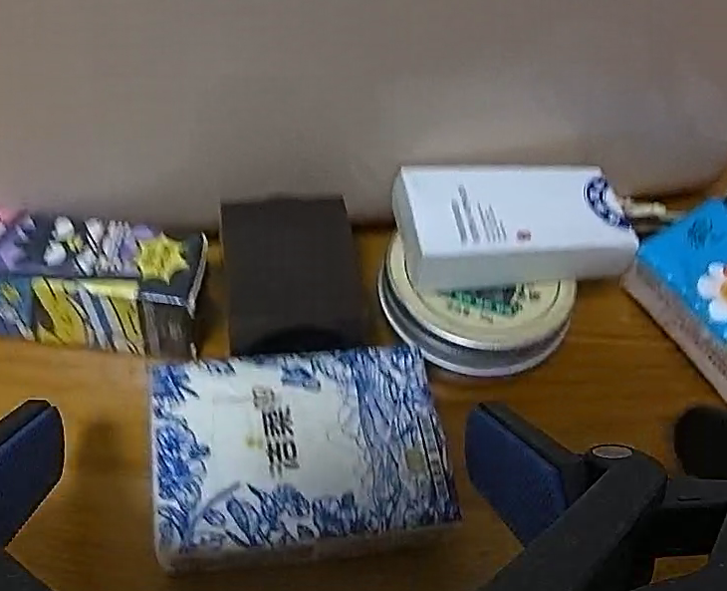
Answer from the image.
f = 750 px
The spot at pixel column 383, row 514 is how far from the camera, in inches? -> 5.9 inches.
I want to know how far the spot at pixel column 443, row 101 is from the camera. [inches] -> 7.1 inches.
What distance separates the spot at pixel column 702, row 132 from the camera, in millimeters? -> 217 millimeters.
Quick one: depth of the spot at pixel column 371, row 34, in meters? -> 0.159 meters.
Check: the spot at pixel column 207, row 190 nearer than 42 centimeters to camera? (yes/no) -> Yes.
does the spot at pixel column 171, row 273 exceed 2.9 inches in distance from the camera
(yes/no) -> Yes.
